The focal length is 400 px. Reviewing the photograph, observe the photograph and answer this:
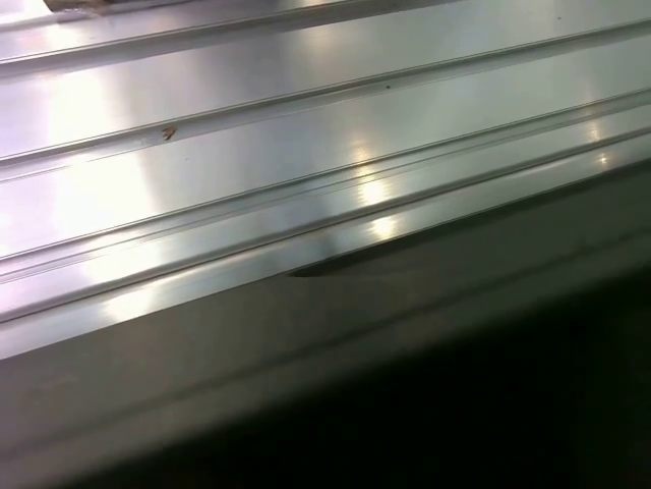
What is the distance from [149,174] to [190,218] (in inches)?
1.06

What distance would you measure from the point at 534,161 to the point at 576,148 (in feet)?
0.10

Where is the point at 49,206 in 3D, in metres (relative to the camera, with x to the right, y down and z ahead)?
(-0.122, -0.019, 0.176)

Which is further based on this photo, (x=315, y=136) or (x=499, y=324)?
(x=315, y=136)

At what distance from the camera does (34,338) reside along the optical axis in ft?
0.57

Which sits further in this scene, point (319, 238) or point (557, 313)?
point (319, 238)

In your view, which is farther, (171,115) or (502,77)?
(502,77)

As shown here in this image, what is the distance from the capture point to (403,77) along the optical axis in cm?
20.9

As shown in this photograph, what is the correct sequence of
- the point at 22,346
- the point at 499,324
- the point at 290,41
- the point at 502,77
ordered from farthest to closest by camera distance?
the point at 502,77 → the point at 290,41 → the point at 22,346 → the point at 499,324

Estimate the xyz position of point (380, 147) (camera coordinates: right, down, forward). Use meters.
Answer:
(0.029, -0.053, 0.207)

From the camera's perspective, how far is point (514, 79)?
22.2 cm

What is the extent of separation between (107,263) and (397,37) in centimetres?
18.1

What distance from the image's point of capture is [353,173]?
0.20 m

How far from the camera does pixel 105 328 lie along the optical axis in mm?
178

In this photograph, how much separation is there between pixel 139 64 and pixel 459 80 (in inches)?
6.33

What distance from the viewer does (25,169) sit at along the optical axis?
0.570 feet

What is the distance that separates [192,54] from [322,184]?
8.6cm

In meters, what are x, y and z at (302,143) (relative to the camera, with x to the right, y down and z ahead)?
(-0.011, -0.052, 0.199)

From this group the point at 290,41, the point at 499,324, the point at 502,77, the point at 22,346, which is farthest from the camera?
the point at 502,77

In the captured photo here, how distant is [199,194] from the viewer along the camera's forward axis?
18.8cm

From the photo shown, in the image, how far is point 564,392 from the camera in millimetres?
127

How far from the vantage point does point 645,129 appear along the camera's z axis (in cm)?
23.9

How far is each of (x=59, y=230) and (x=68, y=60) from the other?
2.97 inches
